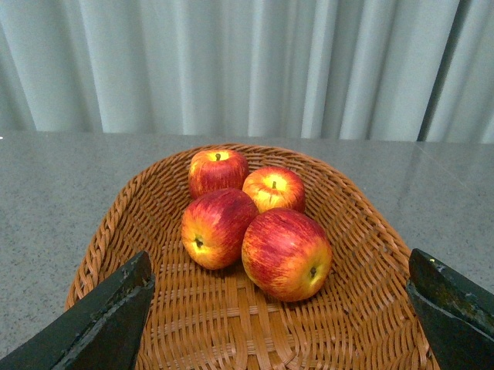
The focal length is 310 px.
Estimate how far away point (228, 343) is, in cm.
22.7
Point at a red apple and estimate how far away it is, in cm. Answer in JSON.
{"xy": [217, 169], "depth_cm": 32.3}
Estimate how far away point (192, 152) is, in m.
0.38
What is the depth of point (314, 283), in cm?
24.1
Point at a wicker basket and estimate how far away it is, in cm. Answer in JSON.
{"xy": [211, 320], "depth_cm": 24.2}
